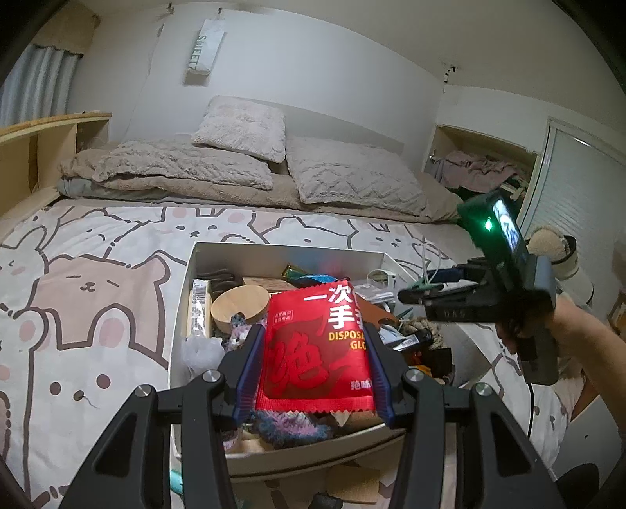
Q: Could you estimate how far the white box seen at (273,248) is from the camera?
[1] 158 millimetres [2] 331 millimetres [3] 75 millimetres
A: 2
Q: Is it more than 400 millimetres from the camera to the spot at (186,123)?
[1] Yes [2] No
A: 1
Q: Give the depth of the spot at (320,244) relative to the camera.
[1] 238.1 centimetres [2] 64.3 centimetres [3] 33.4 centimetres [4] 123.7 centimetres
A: 2
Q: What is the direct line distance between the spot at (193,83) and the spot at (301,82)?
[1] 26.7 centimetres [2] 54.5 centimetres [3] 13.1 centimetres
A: 2
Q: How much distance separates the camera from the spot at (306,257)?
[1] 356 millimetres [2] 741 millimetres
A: 1
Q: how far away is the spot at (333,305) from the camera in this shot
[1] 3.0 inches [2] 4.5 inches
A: 2
